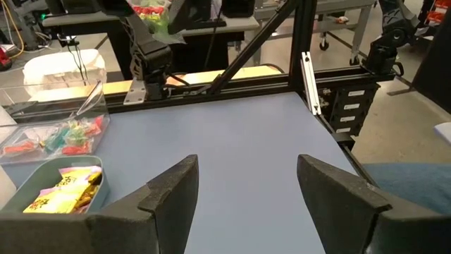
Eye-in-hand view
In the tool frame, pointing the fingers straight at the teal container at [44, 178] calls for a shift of 11.8 inches left and 5.5 inches down.
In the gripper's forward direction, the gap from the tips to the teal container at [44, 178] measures 8.4 inches.
